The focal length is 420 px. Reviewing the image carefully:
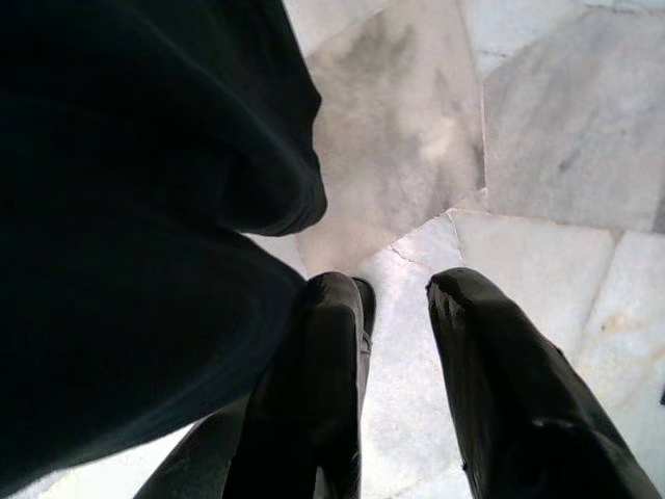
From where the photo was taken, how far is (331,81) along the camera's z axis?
25.51 inches

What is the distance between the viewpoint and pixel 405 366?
65.1 cm

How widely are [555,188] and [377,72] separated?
1.064 feet

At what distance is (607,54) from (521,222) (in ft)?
0.93

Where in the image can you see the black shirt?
[135,207]

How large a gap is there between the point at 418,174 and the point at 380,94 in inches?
5.35

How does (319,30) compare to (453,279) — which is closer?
(453,279)

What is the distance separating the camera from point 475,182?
639 mm

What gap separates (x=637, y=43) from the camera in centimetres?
62.9

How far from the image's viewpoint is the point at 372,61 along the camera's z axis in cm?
64.5

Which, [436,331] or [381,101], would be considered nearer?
[436,331]

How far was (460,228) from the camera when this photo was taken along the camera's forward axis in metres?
0.64

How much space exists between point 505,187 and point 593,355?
292 mm

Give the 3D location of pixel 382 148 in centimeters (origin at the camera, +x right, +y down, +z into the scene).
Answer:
(7.9, -14.5, 64.5)

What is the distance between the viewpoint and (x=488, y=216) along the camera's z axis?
63.9 centimetres

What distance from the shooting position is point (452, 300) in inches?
3.27

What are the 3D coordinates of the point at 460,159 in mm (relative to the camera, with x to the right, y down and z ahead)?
(198, -126, 640)
